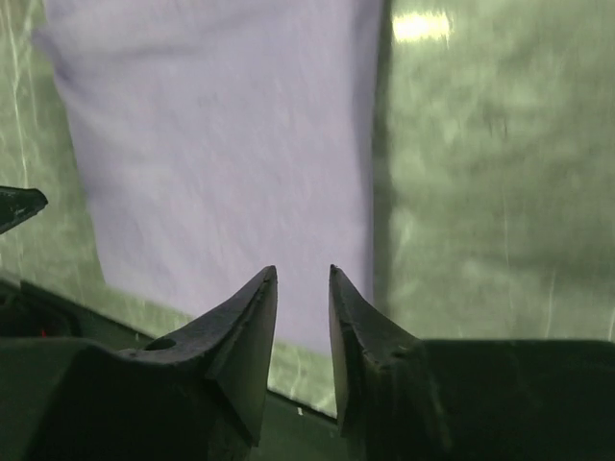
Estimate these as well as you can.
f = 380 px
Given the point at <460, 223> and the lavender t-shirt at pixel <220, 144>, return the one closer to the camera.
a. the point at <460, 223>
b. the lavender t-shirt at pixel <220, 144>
a.
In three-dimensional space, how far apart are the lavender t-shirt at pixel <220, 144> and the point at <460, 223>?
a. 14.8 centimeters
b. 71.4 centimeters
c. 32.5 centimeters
a.
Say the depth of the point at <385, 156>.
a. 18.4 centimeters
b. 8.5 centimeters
a.
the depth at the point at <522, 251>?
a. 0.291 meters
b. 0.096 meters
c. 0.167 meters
c.
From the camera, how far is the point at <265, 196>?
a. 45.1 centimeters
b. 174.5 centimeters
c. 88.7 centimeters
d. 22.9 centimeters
d.
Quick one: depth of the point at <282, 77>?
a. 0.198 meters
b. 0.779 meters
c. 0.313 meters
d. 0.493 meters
a.
